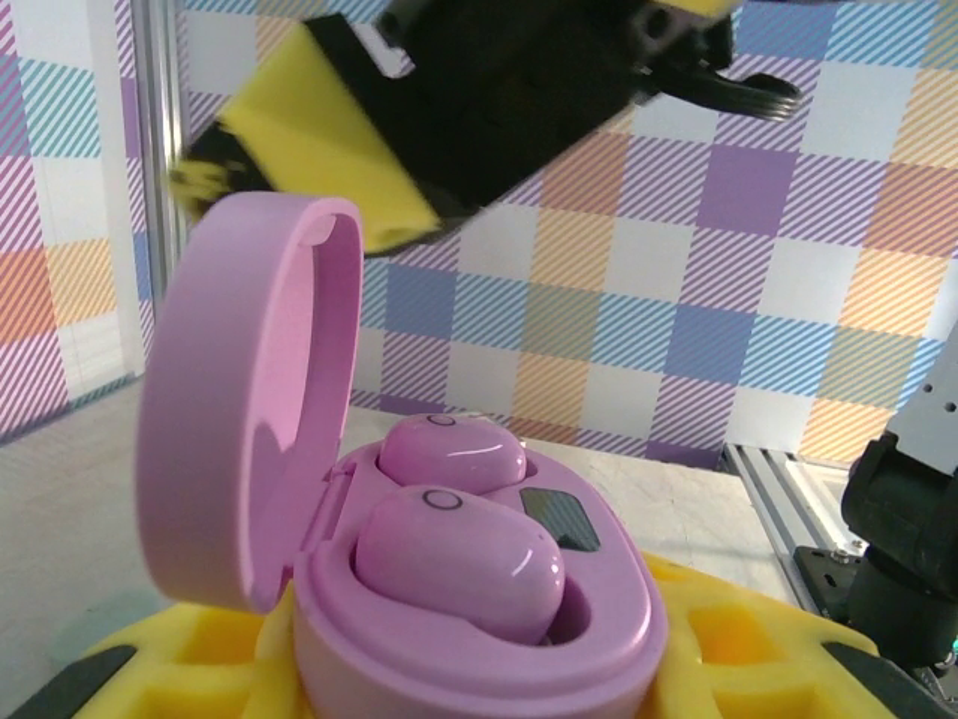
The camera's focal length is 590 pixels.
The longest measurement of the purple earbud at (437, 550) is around 2.1 cm.
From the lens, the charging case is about 4.7 cm away.
